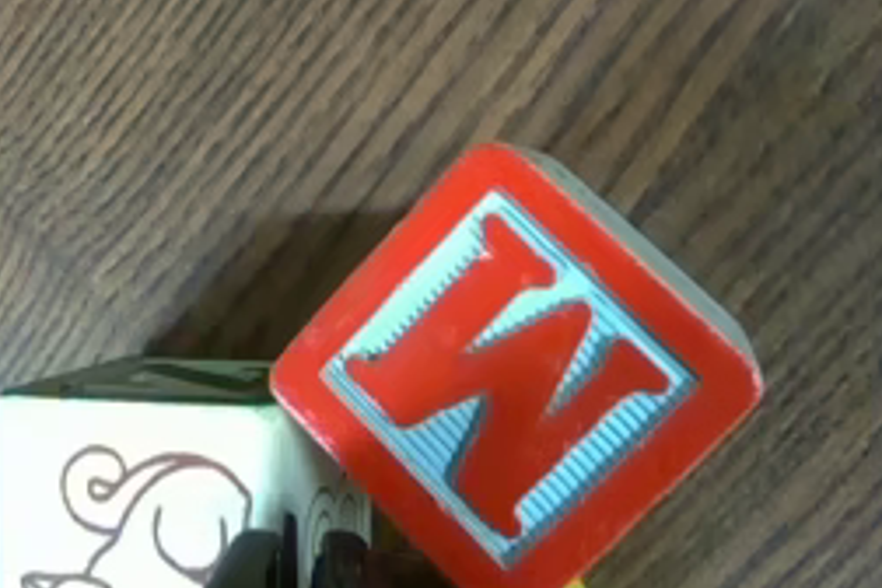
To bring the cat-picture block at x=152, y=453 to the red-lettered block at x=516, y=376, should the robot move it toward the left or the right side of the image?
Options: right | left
right
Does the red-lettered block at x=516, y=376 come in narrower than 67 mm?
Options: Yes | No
Yes
